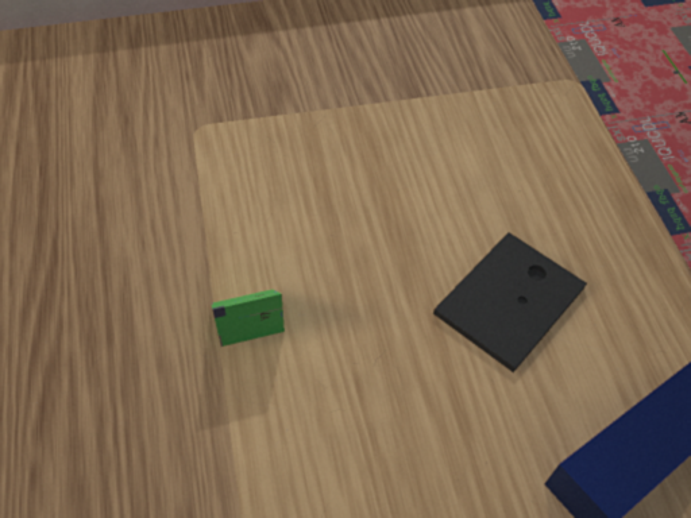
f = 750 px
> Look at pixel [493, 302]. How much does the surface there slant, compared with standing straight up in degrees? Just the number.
90
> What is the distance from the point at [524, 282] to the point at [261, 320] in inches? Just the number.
10
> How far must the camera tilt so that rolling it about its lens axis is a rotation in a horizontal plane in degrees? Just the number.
35
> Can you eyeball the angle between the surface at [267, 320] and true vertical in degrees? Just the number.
0
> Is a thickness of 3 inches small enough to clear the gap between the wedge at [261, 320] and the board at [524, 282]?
yes
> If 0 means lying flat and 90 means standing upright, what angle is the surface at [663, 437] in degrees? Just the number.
13
